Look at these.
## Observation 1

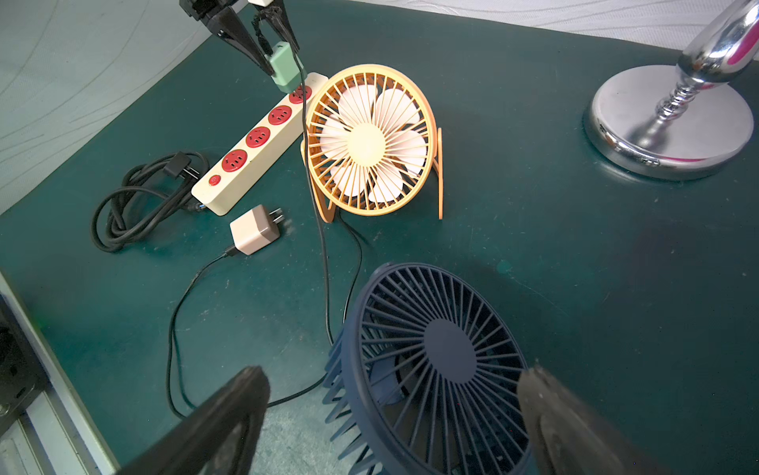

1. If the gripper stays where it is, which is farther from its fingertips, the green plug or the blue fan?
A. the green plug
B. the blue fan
A
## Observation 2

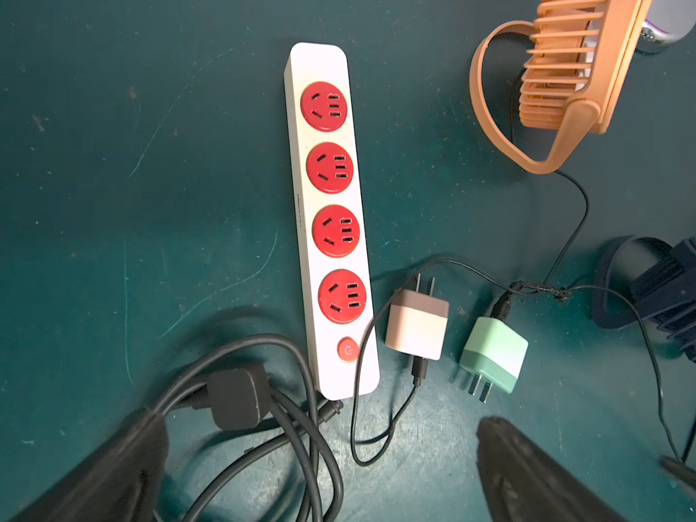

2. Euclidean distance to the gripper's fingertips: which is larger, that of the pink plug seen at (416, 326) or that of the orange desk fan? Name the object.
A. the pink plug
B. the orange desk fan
B
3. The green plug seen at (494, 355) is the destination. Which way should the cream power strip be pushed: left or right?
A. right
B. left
A
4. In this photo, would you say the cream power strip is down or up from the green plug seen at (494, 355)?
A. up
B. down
A
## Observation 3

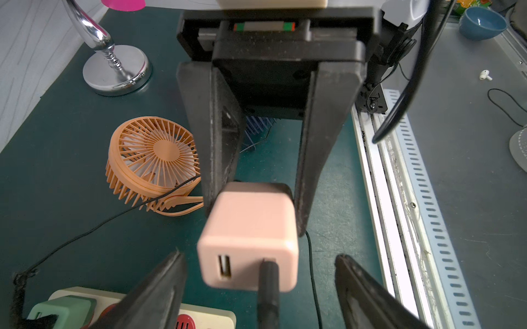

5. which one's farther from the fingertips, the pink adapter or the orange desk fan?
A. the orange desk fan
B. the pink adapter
A
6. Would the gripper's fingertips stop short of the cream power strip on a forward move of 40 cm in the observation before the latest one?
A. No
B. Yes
A
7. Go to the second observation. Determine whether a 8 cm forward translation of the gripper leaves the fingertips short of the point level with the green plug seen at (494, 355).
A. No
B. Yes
B
